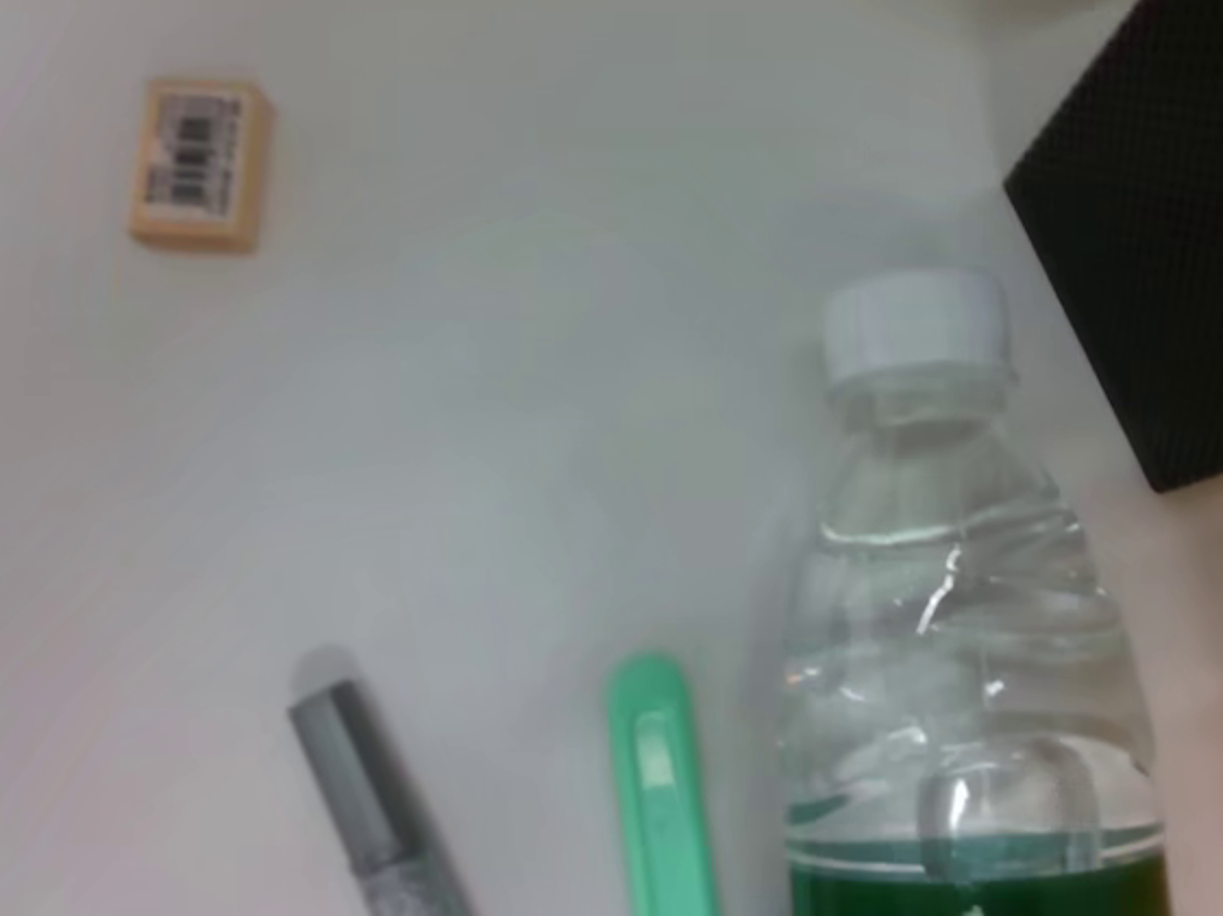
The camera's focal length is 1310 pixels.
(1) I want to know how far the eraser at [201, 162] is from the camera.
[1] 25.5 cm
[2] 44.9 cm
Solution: 1
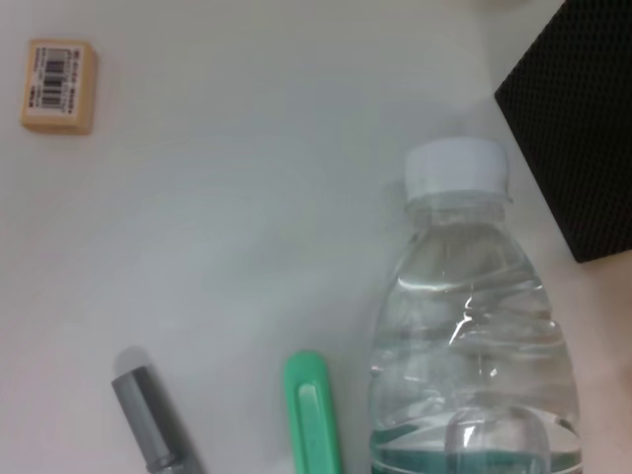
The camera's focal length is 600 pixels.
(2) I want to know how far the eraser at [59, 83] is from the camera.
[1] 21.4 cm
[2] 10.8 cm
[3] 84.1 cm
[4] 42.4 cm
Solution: 1
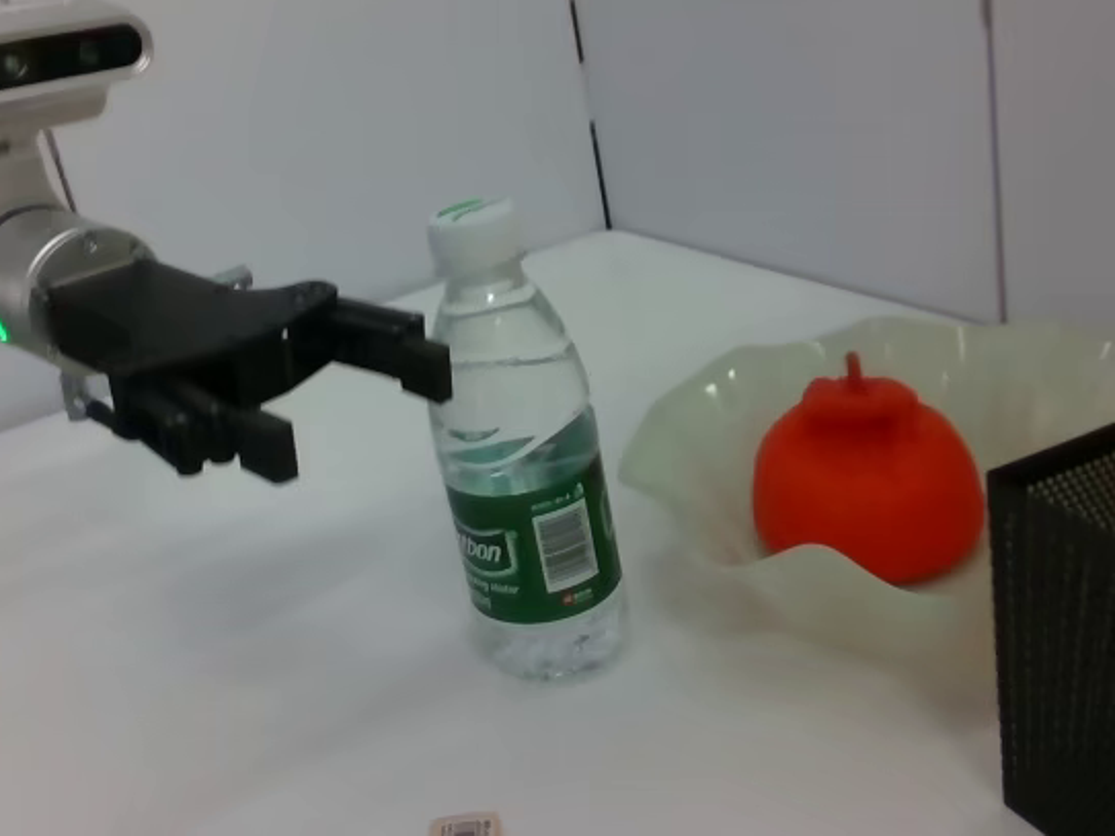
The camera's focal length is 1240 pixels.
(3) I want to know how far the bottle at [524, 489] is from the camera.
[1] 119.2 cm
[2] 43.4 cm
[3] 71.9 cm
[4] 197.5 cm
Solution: 2
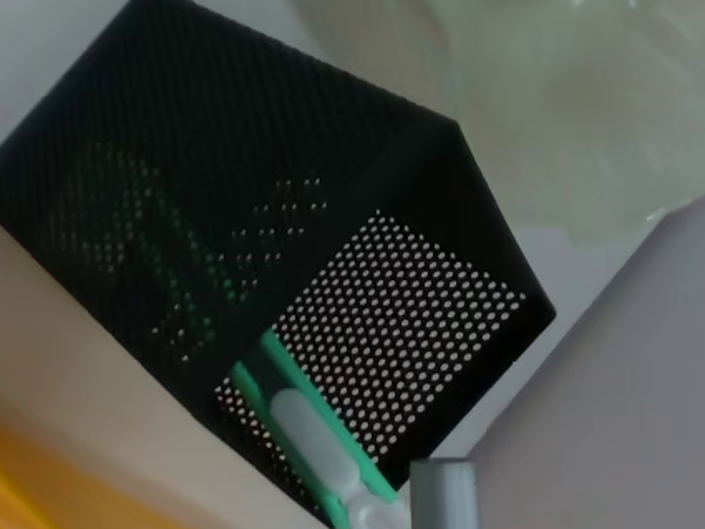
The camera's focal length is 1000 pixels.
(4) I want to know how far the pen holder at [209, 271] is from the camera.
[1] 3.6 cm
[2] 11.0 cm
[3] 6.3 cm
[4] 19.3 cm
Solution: 4
